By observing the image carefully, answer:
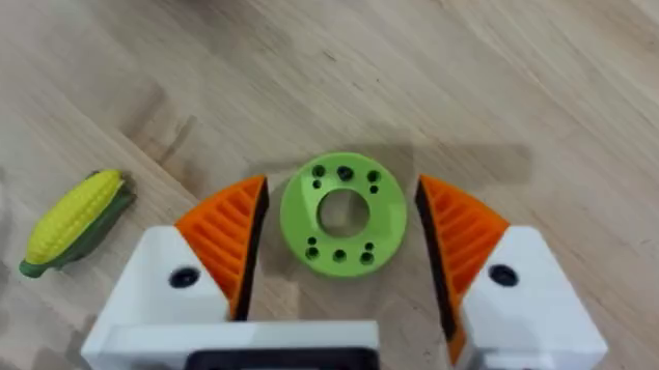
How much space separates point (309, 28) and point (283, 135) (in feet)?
0.266

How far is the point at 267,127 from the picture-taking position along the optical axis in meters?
0.282

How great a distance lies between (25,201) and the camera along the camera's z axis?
0.289m

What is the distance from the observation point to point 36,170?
0.288 metres

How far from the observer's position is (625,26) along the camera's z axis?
0.892ft

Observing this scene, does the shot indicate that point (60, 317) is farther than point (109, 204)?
Yes

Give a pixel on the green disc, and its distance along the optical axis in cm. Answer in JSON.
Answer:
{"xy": [344, 215], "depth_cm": 28.0}

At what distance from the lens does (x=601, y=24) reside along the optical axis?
0.272m

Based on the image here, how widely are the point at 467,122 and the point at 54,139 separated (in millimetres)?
308

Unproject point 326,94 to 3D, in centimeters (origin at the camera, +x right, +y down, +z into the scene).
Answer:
(-0.2, -6.7, 28.0)

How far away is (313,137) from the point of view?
28.1cm

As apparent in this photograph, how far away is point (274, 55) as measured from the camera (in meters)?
0.280

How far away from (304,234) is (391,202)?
0.210 feet

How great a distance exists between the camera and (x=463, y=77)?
276 millimetres

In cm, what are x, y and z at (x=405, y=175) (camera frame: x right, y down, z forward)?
(5.6, -0.7, 27.9)

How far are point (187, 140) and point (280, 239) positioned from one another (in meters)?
0.102
